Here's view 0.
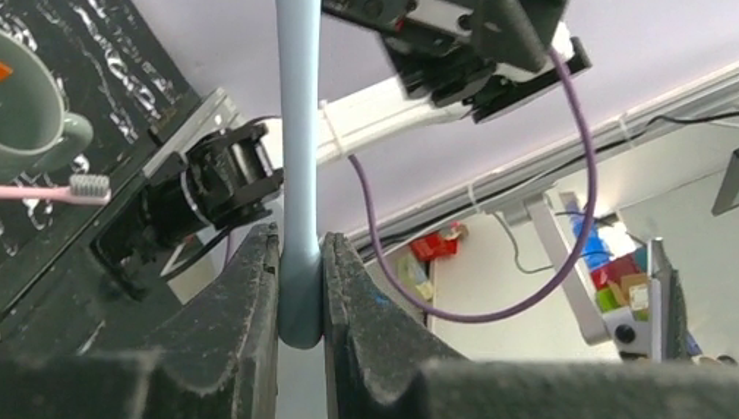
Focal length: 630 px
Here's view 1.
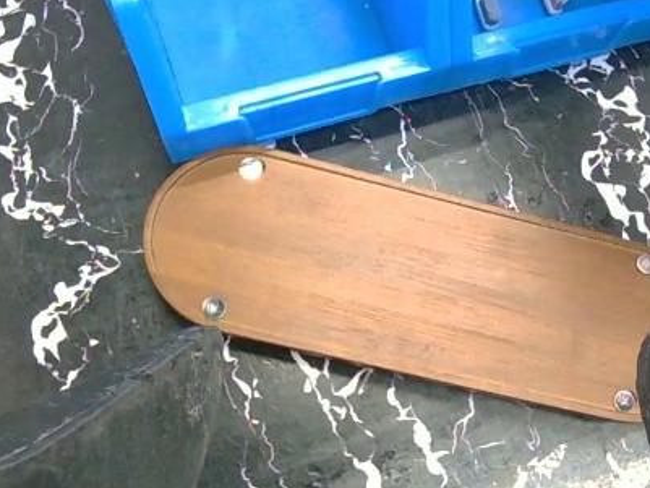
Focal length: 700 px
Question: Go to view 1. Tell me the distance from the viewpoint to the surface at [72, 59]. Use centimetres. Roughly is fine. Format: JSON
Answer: {"estimate_cm": 43}

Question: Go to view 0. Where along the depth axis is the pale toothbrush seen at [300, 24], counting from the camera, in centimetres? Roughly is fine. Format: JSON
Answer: {"estimate_cm": 11}

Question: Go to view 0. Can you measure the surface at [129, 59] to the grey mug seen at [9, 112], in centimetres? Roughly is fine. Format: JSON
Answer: {"estimate_cm": 32}

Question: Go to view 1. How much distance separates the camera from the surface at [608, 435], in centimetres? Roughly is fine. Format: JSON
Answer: {"estimate_cm": 37}

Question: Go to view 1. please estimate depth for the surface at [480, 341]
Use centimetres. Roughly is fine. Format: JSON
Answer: {"estimate_cm": 36}

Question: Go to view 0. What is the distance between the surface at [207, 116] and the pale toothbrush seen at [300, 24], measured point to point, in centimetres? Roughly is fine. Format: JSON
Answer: {"estimate_cm": 74}

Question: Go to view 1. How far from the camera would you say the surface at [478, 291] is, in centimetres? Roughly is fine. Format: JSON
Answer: {"estimate_cm": 36}

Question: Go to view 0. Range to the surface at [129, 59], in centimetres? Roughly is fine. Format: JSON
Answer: {"estimate_cm": 70}

